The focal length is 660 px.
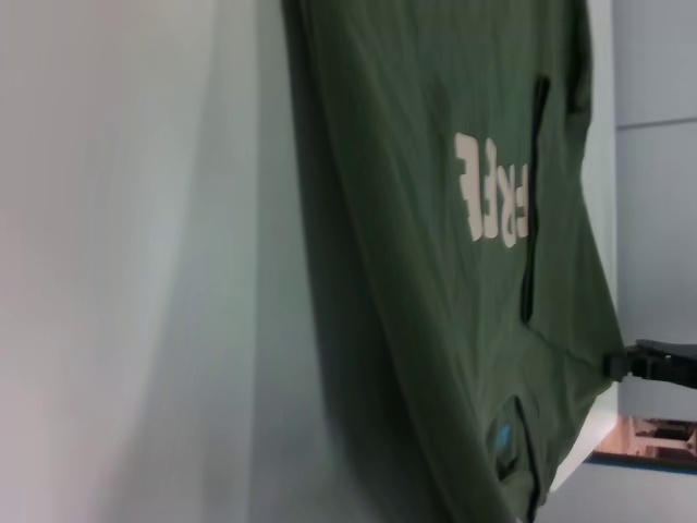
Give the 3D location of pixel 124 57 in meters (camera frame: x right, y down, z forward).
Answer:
(-0.045, -0.043, 0.138)

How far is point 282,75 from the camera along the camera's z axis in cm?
18.9

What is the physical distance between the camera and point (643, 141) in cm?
87.2

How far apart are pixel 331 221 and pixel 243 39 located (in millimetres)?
63

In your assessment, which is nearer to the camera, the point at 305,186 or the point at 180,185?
the point at 180,185

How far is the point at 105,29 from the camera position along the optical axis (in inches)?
5.28

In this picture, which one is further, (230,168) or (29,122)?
(230,168)

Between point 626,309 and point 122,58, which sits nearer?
point 122,58

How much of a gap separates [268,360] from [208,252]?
0.128ft

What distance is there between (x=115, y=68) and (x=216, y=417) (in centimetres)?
8.4

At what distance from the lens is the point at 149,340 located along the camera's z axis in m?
0.14

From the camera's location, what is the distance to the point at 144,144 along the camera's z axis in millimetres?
142

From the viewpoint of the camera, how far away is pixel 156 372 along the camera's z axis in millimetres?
145

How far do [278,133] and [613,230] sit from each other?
0.75 metres

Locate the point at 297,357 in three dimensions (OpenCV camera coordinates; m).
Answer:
(-0.013, 0.027, 0.195)

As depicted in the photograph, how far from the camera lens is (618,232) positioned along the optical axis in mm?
885

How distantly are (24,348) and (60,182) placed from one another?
0.03 m

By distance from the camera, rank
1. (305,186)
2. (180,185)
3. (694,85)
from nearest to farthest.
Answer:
(180,185) < (305,186) < (694,85)

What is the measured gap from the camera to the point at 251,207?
0.573 ft

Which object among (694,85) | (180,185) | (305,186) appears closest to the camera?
(180,185)

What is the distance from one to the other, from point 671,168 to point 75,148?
873mm

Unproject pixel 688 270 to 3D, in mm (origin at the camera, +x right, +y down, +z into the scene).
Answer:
(437, 6, 843)

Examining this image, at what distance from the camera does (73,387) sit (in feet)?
0.42
